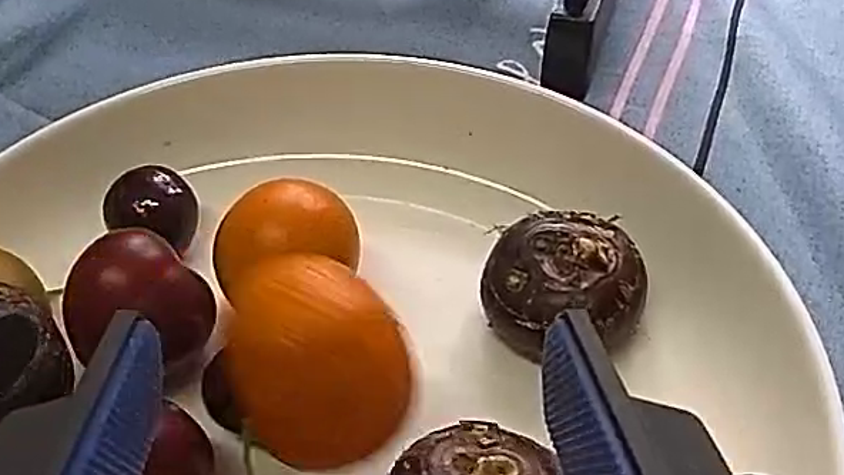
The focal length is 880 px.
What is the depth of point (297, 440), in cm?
18.7
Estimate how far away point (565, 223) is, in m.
0.221
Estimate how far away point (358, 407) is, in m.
0.184
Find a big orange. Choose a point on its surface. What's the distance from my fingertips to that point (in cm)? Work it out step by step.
Where the fingertips would meet: at (362, 349), depth ~ 12.9 cm
Big orange: at (321, 363), depth ~ 18.0 cm
Forward = object depth - fingertip depth = 18.0 - 12.9 = 5.1 cm
Right of the fingertips ~ -0.8 cm
Down from the fingertips ~ 1.7 cm
Total distance = sqrt(forward**2 + right**2 + down**2) = sqrt(5.1**2 + (-0.8)**2 + 1.7**2) = 5.4 cm
